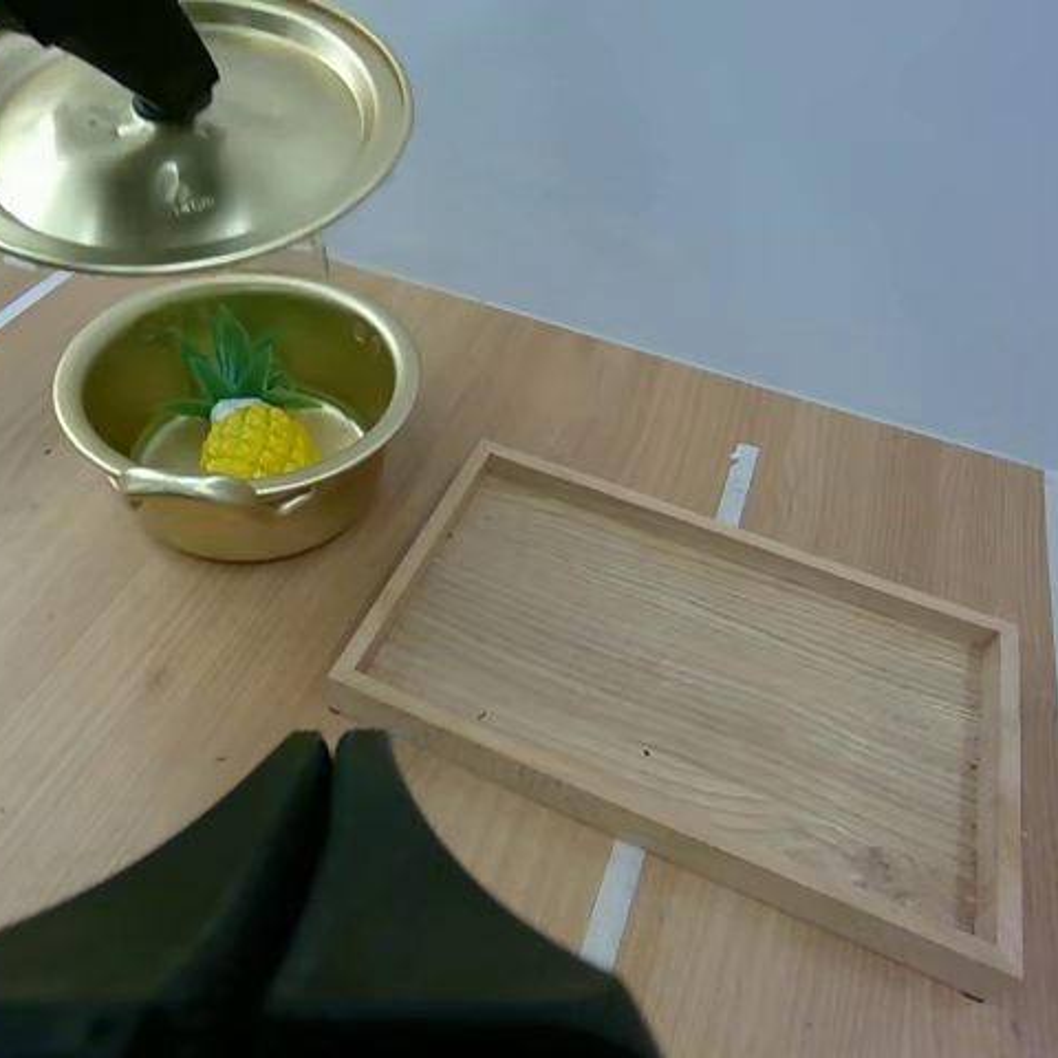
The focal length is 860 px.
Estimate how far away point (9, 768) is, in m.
0.335
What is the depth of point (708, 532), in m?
0.406
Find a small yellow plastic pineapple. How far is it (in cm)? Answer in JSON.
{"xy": [256, 437], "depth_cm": 38.3}
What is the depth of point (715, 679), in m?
0.368
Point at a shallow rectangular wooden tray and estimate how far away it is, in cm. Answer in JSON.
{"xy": [693, 640], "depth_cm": 38.0}
